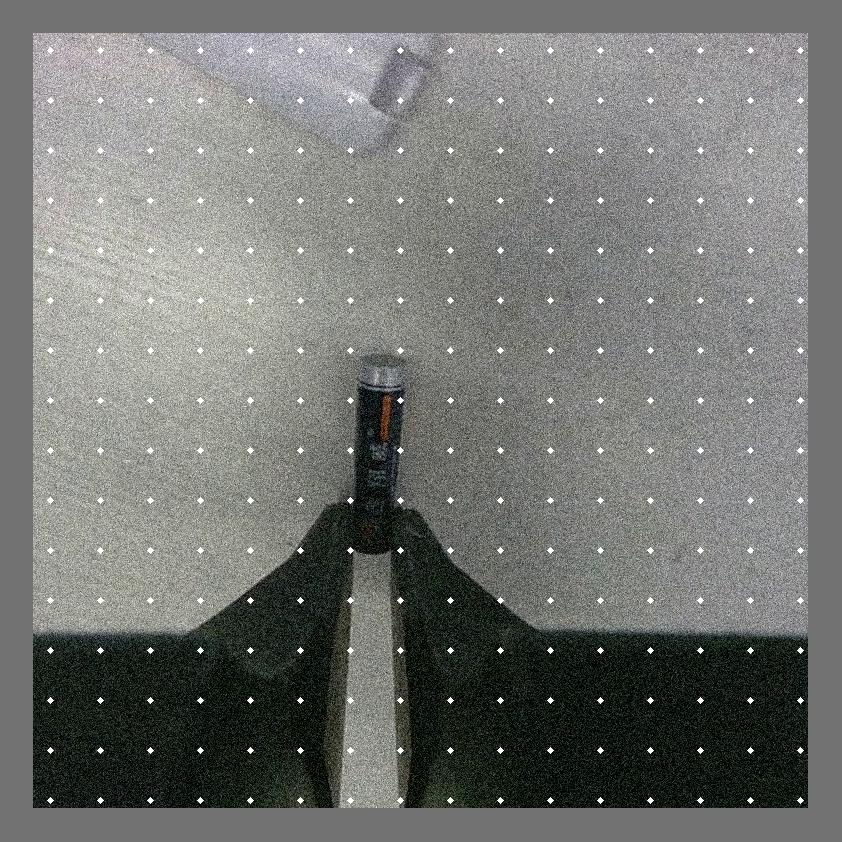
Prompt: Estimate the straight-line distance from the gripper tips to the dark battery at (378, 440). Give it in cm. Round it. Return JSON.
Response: {"result_cm": 2}

